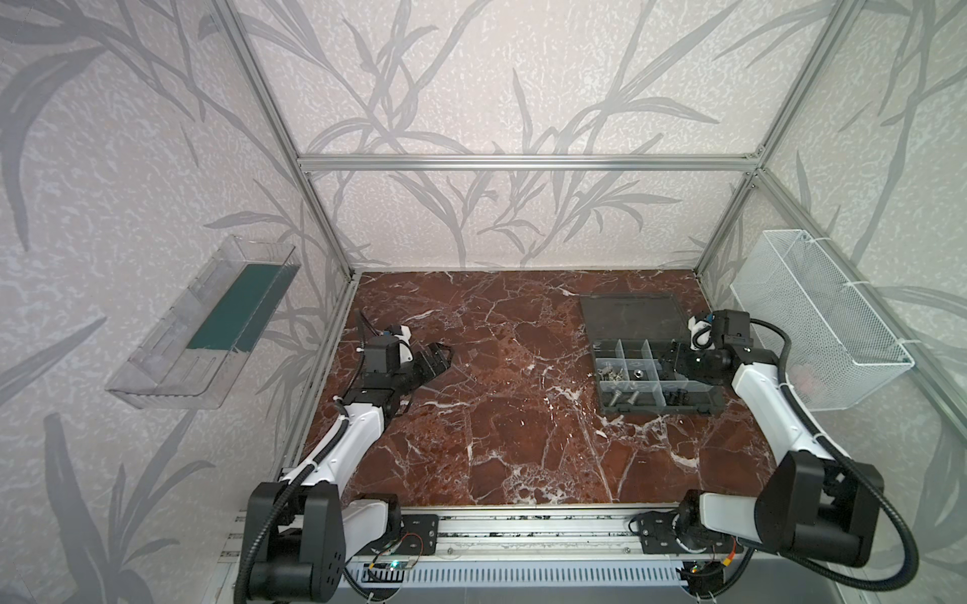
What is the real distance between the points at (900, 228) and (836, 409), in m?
0.347
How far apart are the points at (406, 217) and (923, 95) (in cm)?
112.0
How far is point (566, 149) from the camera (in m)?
0.967
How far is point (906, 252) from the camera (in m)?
0.636
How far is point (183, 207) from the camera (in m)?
0.652
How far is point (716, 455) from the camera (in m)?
0.860
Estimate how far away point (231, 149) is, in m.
0.767
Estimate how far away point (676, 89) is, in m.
0.853
